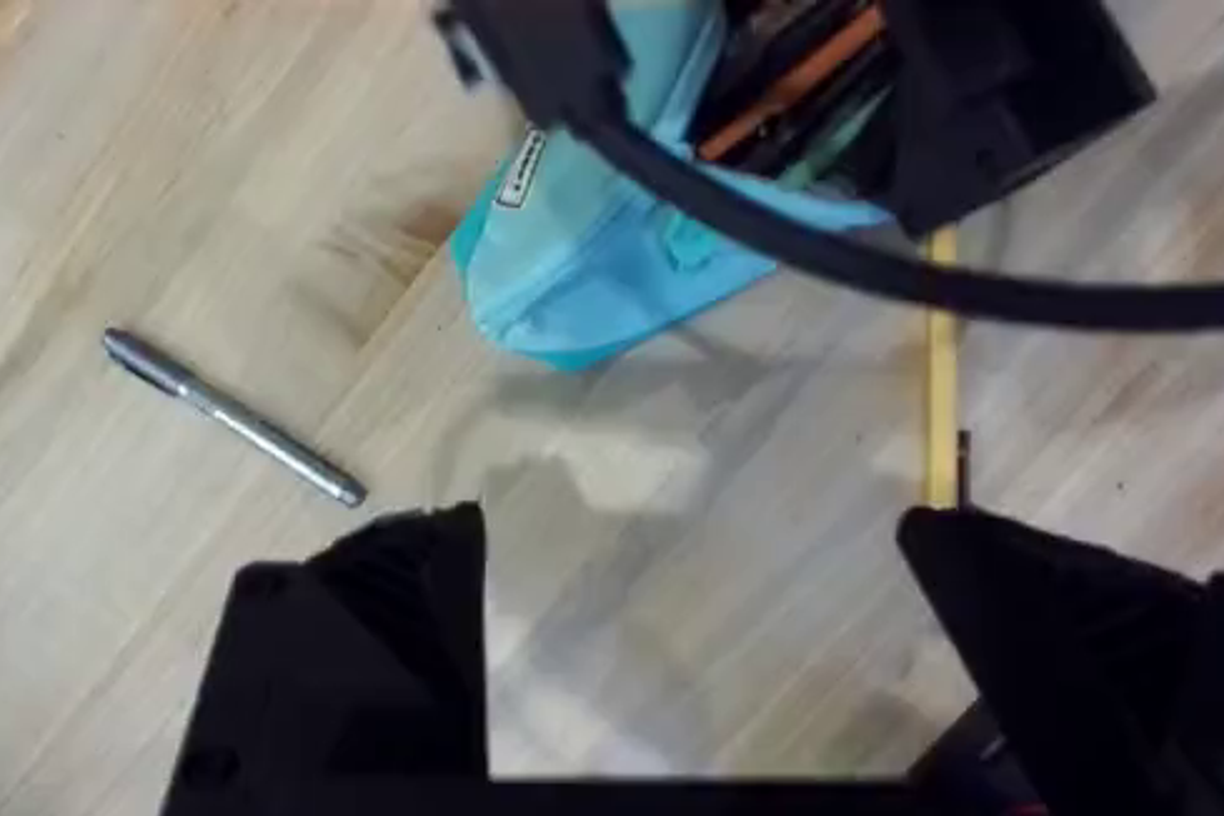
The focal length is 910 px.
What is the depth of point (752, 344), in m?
0.375
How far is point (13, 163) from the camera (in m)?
0.433
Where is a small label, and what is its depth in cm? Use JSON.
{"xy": [521, 176], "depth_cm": 34.2}
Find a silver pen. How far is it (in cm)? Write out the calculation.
Position in the image: (131, 351)
Opposite edges: (103, 335), (363, 496)
Size in pixels = √((363 − 103)² + (496 − 335)²) = 306 px
Physical size ≈ 14.2 cm
Depth = focal length × physical size / size in pixels = 910 × 14.2 / 306 = 42.2 cm
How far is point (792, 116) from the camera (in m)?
0.342
